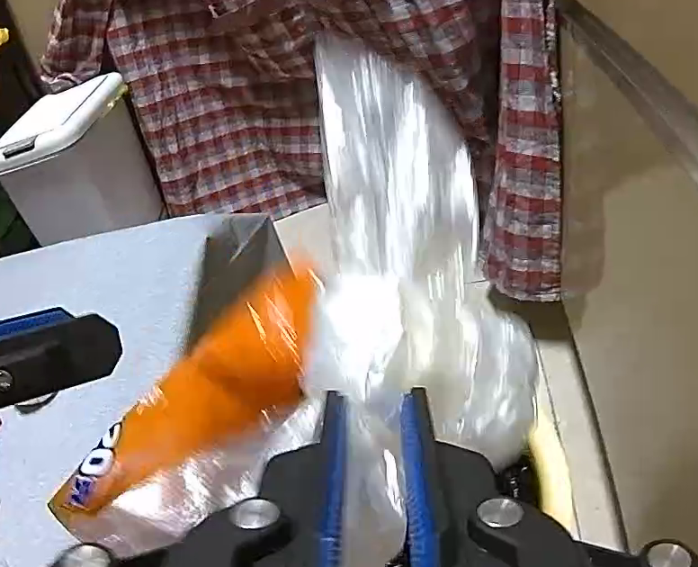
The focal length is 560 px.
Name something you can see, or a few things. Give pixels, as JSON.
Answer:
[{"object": "clear plastic bag", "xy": [415, 317]}]

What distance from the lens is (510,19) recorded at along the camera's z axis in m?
0.487

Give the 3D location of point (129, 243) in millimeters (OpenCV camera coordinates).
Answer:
(-210, -37, 496)

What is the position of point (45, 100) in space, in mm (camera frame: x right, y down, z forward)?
(-531, -315, 820)

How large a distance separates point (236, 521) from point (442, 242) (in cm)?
8.7

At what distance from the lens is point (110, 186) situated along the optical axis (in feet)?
2.688

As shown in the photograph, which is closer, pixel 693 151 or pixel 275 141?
pixel 693 151

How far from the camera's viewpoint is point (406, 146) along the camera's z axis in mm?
137

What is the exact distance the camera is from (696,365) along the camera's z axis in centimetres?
27.5

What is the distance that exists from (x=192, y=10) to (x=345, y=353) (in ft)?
2.841

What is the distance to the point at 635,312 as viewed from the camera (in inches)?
14.90

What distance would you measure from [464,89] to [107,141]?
56.6cm

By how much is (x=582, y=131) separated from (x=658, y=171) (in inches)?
6.17

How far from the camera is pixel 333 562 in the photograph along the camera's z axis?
0.235 feet

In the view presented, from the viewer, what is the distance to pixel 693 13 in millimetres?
212

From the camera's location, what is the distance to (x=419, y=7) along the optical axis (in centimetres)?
51.7

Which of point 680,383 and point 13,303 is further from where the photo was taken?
point 13,303

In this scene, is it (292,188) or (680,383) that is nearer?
(680,383)
